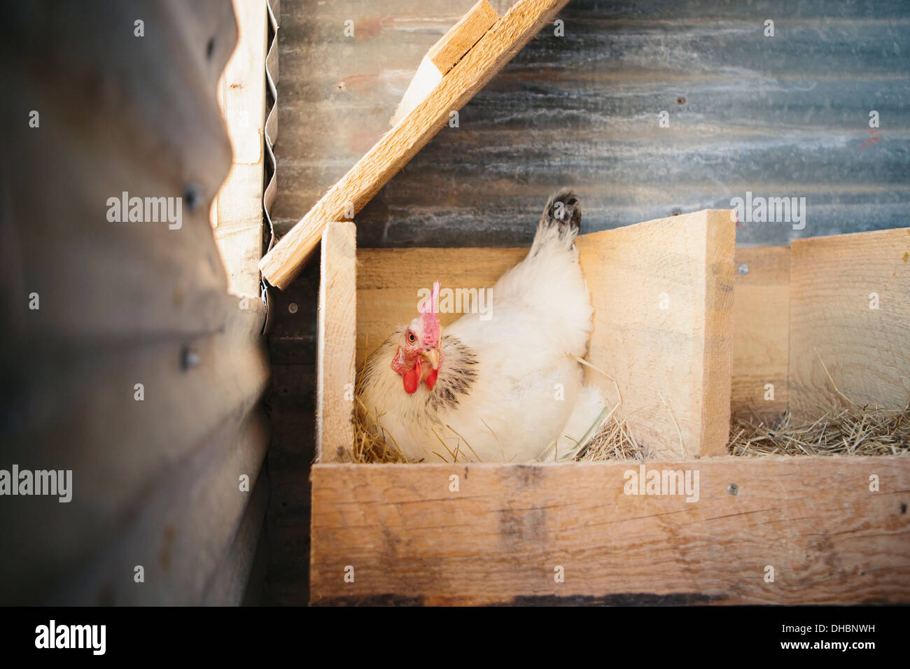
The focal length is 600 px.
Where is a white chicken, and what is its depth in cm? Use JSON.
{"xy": [494, 363], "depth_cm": 73.8}
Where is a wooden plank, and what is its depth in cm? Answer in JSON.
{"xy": [665, 327], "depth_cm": 62.3}
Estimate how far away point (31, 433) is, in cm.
27.9
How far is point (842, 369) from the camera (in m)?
0.752
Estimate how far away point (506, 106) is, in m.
0.857
